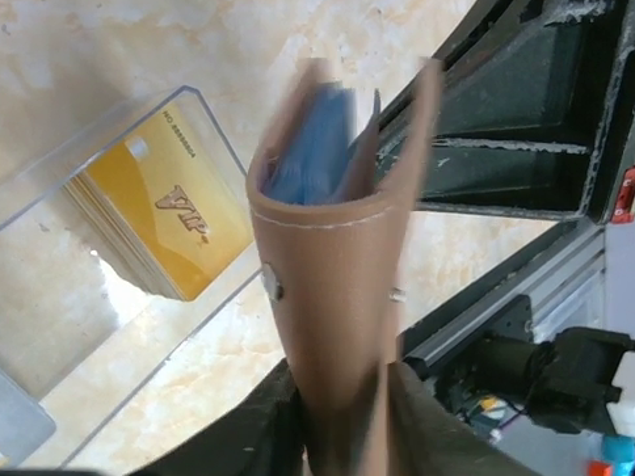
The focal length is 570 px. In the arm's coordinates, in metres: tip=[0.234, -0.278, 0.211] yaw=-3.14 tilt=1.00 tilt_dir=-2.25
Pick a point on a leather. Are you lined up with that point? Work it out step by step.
Leather: at (329, 244)
Where the gripper would land if lowered straight down: (70, 297)
Error right in the picture ≈ -0.041 m (as if seen from straight overhead; perspective puts the point's pixel right of the landing spot)
Error up in the picture ≈ 0.037 m
Picture right, in the arm's axes = (cos(yaw), sin(yaw)) = (cos(-3.14), sin(-3.14)) = (-1.000, -0.002)
Picture up, in the arm's axes = (-sin(yaw), cos(yaw)) = (0.002, -1.000)
Move = error right × picture right + error up × picture up = -0.041 × (-1.000, -0.002) + 0.037 × (0.002, -1.000) = (0.041, -0.037) m
Goal = tip + move = (0.234, -0.278) + (0.041, -0.037) = (0.275, -0.315) m
Length of the move = √(0.041² + (-0.037)²) = 0.055 m
Lined up (within 0.02 m)? 0.055 ≥ 0.02, so no
